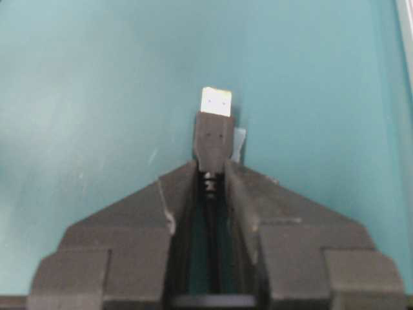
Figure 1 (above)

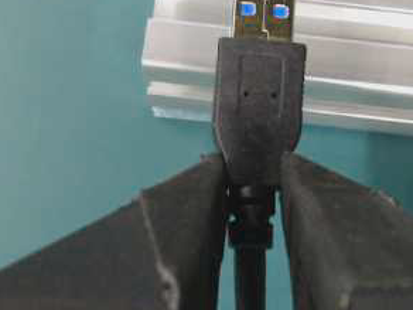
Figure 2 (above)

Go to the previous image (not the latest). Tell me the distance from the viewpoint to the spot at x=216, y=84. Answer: approximately 16.7 centimeters
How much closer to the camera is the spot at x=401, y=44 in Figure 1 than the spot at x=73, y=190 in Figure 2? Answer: 4.1 centimeters
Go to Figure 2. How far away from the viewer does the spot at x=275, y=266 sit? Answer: approximately 21.0 centimeters
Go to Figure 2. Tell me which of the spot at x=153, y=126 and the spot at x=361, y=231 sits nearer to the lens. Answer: the spot at x=361, y=231
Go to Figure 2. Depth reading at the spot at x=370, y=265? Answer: approximately 9.0 centimeters
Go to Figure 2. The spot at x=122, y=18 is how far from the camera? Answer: approximately 23.1 centimeters
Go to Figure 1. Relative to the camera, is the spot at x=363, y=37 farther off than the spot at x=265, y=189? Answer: yes
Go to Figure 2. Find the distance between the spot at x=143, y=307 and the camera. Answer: approximately 7.9 centimeters
